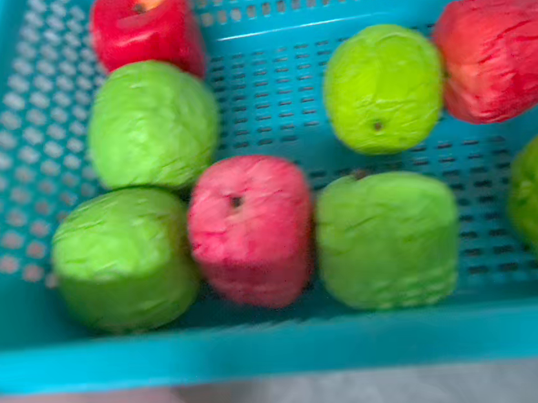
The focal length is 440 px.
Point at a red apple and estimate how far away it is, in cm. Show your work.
Pixel: (146, 26)
Edges: (91, 18), (198, 25)
Size in the image = √((198 − 91)² + (25 − 18)²) = 107 px
Actual size ≈ 6.3 cm
Distance from the camera = focal length × actual size / size in the image = 440 × 6.3 / 107 = 25.9 cm
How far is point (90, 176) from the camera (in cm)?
25.4
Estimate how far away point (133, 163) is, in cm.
22.0
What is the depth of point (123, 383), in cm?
13.3
